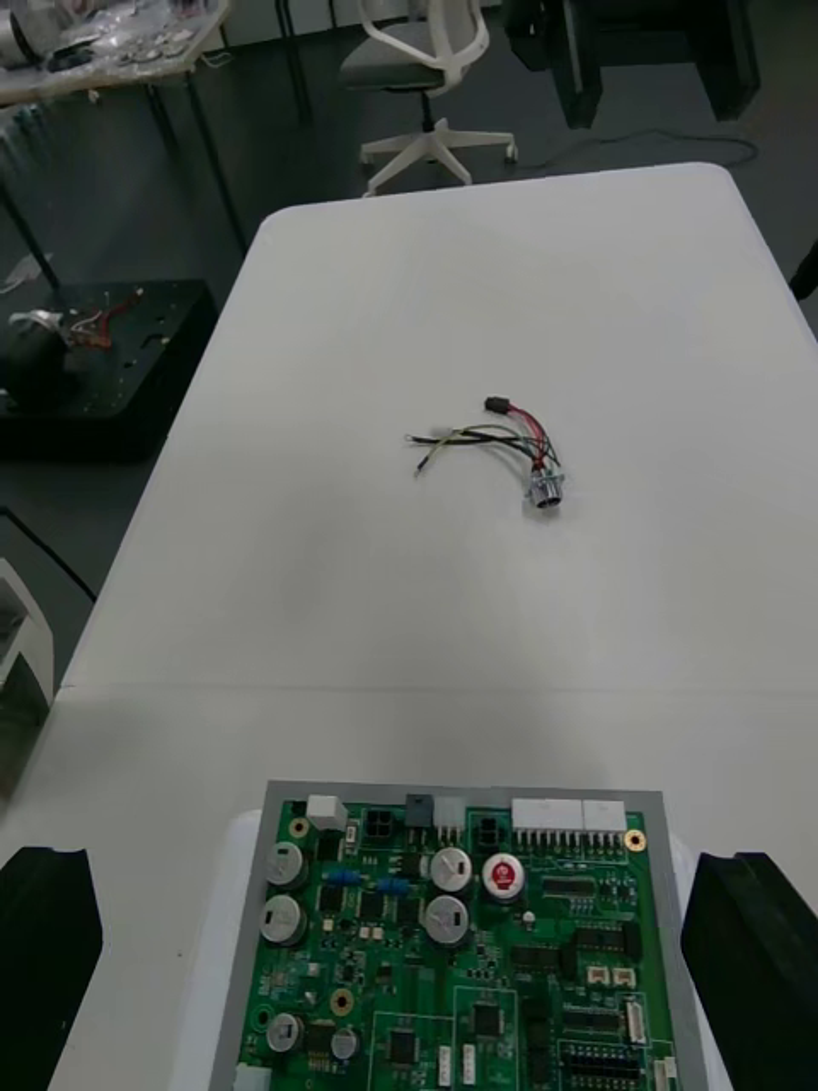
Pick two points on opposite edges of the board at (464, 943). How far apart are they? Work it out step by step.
Physical size ≈ 17.2 cm
Opposite edges: (258, 943), (658, 943)
Size in the image = 658 - 258 = 400 px
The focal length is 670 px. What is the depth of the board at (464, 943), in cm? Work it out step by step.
Distance from the camera = focal length × physical size / size in the image = 670 × 17.2 / 400 = 28.8 cm
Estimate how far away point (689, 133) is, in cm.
276.0
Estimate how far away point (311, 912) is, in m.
0.30
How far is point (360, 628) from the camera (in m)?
0.58
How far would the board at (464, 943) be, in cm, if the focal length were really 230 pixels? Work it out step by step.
Distance from the camera = focal length × physical size / size in the image = 230 × 17.2 / 400 = 9.9 cm
